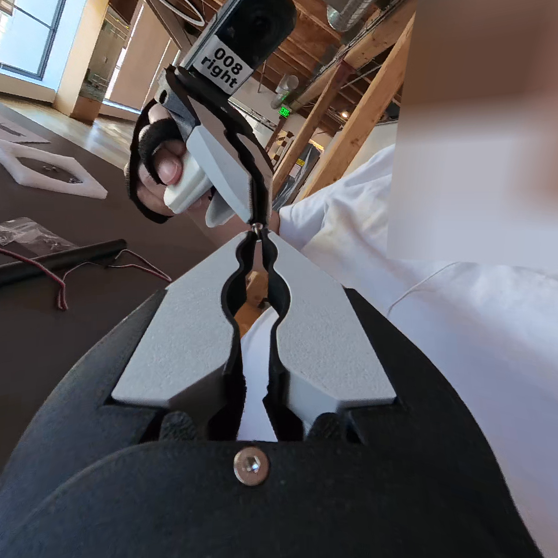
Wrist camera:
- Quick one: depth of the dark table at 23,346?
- Roughly 19.2 centimetres.
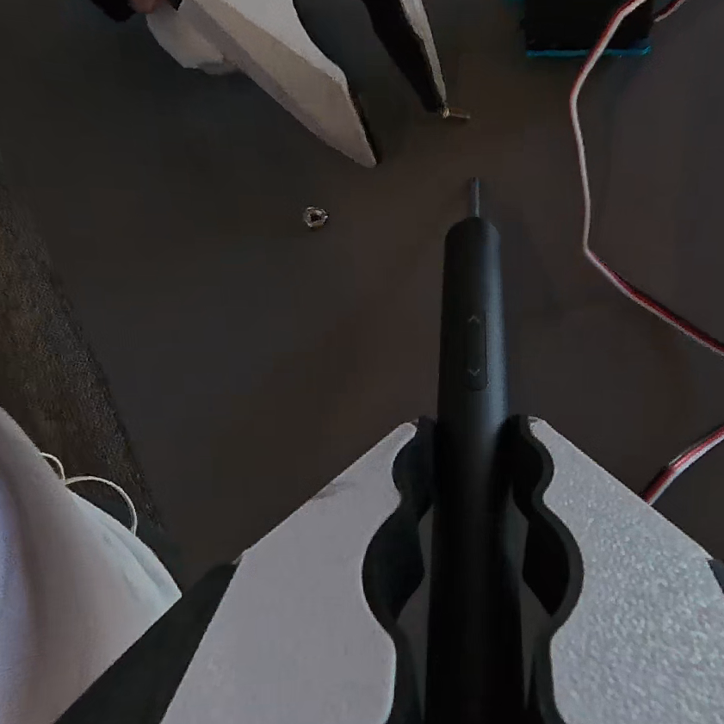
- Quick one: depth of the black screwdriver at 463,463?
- Roughly 13.9 centimetres.
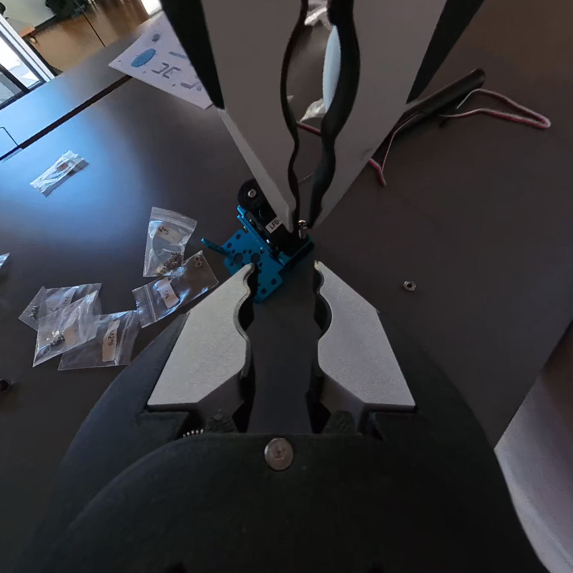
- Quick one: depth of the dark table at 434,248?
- Roughly 16.8 centimetres.
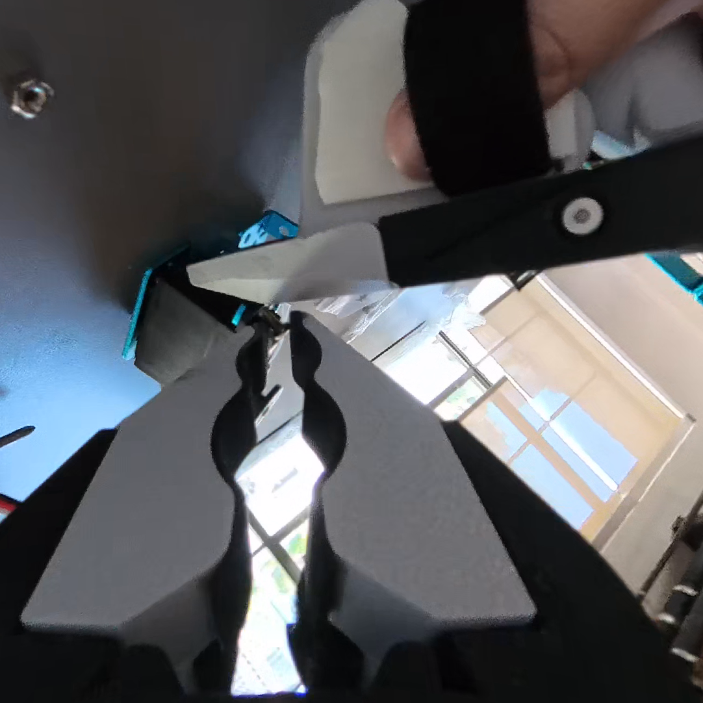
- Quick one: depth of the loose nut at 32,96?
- Roughly 9.2 centimetres.
